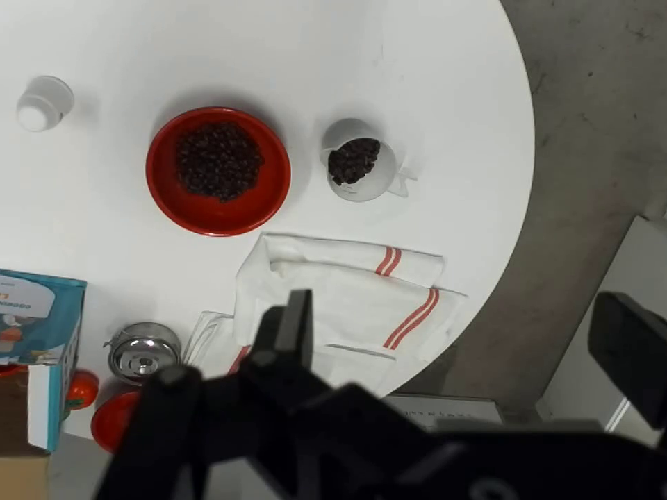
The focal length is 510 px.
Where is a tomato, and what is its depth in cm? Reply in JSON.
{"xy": [82, 389], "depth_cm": 74.3}
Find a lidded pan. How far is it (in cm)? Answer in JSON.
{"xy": [145, 353], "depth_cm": 73.3}
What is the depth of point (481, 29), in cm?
57.5
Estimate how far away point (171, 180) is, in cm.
60.2
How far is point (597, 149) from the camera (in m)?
1.37
